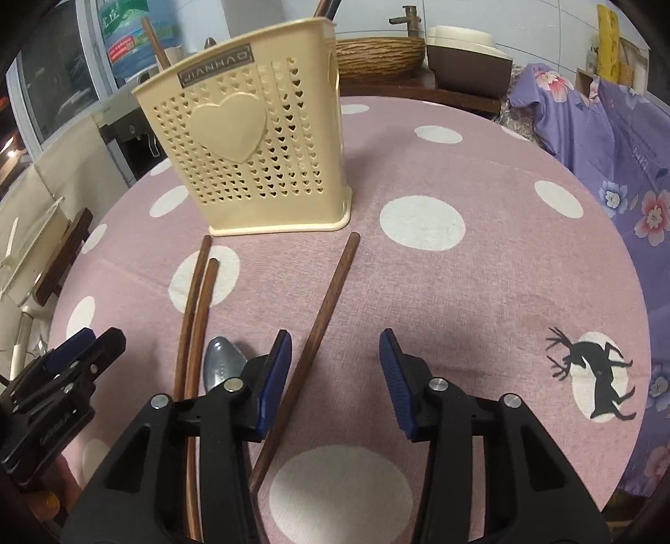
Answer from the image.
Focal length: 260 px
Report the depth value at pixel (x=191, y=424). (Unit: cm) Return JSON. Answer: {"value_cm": 6.2}
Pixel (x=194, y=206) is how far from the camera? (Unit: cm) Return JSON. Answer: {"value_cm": 26.6}
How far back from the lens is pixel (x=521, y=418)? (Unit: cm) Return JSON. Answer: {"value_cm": 5.5}
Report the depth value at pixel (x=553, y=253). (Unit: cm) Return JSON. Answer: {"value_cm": 15.8}
